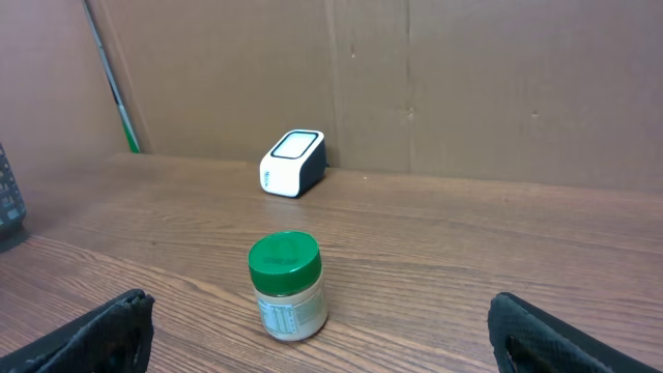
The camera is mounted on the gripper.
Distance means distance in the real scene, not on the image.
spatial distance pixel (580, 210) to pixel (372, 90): 37.5 cm
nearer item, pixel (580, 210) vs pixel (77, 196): pixel (580, 210)
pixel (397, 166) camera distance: 65.2 cm
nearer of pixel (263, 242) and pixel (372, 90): pixel (263, 242)
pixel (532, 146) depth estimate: 53.7 cm
